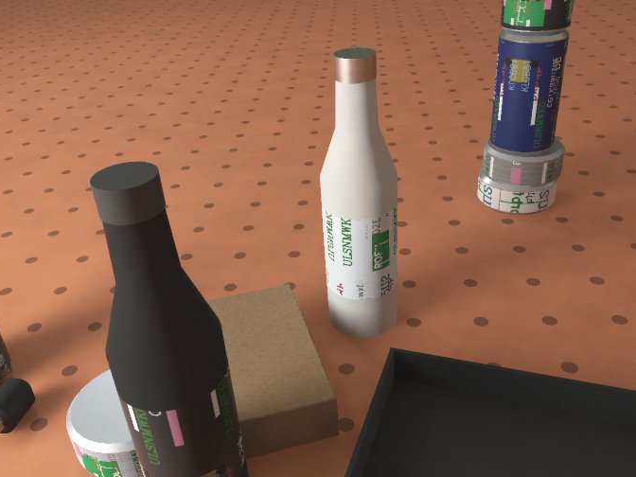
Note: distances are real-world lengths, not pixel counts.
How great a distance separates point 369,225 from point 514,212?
277mm

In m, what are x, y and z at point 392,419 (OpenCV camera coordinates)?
(0.053, 0.129, 0.438)

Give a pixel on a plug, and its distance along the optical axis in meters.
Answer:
[5,410], 0.441 meters

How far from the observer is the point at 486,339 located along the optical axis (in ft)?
1.672

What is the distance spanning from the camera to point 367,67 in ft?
1.380

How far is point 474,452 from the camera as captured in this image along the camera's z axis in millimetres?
409

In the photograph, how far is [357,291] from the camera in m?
0.497

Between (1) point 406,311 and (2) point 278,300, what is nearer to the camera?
(2) point 278,300

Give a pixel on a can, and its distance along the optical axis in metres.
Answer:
(527, 91), 0.611 metres

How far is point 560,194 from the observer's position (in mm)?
717

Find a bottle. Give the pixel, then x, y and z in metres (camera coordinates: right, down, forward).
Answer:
(164, 338), at (-0.073, 0.048, 0.292)

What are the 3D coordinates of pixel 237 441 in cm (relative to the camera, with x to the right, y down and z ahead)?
(-4.6, 11.6, 35.2)

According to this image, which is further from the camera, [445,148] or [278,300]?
[445,148]

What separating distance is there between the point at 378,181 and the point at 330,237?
0.062 meters

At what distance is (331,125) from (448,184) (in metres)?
0.266

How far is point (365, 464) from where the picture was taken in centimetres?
40.7

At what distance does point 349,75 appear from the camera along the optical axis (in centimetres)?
42.2

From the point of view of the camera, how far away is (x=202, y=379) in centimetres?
30.8

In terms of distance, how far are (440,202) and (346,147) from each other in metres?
0.301
